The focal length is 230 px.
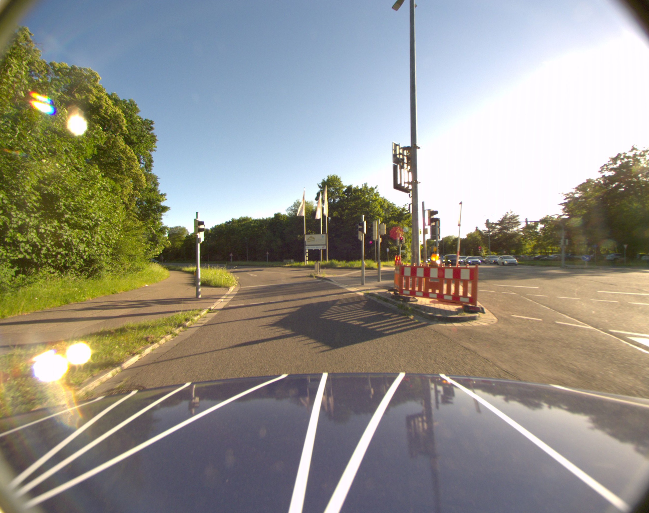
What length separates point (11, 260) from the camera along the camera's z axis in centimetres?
829

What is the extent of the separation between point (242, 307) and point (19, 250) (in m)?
9.95

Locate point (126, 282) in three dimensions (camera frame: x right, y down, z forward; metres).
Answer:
(-10.29, 1.21, 11.77)

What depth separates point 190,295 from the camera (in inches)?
420

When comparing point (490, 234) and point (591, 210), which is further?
point (490, 234)

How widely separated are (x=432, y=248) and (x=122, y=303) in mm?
37728

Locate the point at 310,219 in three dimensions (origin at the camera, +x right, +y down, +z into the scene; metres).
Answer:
(-4.11, -10.24, 59.44)

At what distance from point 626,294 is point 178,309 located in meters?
16.2

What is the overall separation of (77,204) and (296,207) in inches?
2082

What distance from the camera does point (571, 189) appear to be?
62328mm

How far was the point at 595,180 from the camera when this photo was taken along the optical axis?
3720 centimetres

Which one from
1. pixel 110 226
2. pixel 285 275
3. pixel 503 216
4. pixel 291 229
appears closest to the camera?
pixel 110 226

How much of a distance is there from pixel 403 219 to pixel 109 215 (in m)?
49.4

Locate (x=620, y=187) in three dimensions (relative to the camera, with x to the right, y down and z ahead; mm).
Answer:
(43002, -10454, 33301)

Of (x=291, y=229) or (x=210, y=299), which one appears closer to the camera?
(x=210, y=299)

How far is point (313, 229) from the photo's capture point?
194ft

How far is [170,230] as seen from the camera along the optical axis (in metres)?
29.3

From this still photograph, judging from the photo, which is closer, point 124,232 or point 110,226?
point 110,226

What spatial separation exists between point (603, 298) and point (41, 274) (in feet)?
66.9

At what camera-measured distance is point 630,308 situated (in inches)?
256

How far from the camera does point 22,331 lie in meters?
5.28

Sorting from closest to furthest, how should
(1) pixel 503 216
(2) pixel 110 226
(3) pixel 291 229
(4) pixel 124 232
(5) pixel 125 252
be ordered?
(2) pixel 110 226 < (5) pixel 125 252 < (4) pixel 124 232 < (3) pixel 291 229 < (1) pixel 503 216

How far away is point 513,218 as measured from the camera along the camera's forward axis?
2682 inches
